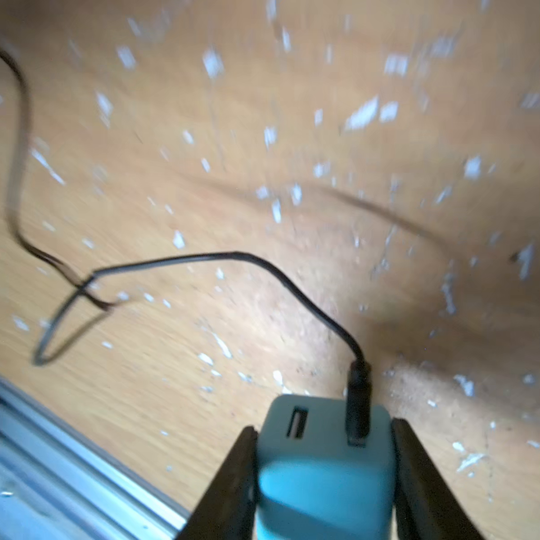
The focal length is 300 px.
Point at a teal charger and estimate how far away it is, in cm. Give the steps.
Position in the image: (325, 482)
Edges: (257, 467), (395, 468)
Apparent size = √((395 - 257)² + (468 - 467)²) = 138 px
True size ≈ 3.4 cm
Depth = focal length × true size / apparent size = 300 × 3.4 / 138 = 7.4 cm
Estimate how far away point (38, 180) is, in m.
0.183
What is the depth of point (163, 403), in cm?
18.0
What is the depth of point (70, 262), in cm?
18.5
